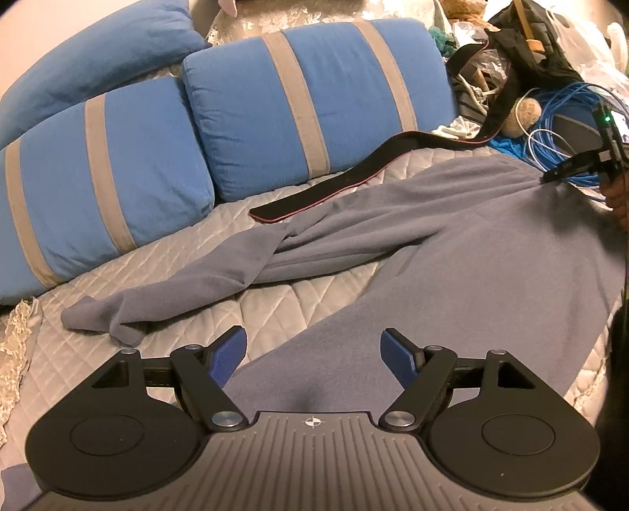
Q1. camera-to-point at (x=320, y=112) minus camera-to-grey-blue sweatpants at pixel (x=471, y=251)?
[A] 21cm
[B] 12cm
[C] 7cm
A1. A

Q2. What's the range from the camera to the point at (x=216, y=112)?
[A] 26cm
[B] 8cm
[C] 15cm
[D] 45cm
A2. D

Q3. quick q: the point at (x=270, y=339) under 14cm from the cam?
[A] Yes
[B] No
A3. B

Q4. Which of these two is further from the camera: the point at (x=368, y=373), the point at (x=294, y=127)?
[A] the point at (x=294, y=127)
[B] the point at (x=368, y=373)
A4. A

